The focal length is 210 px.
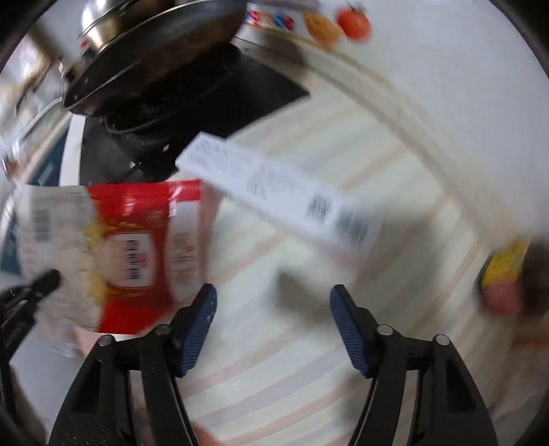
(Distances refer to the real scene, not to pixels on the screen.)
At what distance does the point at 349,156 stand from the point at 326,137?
0.106ft

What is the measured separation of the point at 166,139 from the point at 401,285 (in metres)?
0.292

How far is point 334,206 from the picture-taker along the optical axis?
0.148 m

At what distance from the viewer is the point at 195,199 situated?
161mm

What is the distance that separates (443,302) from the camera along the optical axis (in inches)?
5.39

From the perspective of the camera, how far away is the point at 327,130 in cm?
19.8

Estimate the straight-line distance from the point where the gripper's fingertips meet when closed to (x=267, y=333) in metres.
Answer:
0.044

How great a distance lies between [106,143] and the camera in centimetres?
25.2

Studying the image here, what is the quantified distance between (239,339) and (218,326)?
2.0cm

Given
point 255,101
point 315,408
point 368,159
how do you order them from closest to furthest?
1. point 315,408
2. point 368,159
3. point 255,101

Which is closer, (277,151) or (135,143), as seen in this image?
(277,151)

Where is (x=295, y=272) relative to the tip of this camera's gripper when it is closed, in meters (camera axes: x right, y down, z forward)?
(0.016, -0.006, 0.031)

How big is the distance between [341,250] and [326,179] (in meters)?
0.074

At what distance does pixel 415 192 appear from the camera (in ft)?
0.557

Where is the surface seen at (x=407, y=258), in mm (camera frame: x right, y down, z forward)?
(114, 22, 154)

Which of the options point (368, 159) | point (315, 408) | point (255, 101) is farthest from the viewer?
point (255, 101)

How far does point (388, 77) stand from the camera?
182 mm

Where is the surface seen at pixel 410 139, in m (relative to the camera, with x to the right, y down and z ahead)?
(0.158, -0.107, 0.188)

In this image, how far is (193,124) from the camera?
219 mm

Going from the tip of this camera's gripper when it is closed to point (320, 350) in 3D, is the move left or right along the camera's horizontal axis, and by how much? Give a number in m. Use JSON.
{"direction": "right", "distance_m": 0.034}

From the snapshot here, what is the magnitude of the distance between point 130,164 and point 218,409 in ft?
0.959

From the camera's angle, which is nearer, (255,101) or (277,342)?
(277,342)

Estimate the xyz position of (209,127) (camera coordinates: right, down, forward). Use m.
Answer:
(-0.074, -0.121, 0.215)

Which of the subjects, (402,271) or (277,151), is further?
(277,151)

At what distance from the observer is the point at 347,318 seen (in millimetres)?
82

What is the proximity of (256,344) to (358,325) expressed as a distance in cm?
9.9

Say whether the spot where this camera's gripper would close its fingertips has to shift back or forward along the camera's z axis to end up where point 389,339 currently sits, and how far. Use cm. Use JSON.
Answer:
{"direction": "back", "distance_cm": 6.8}
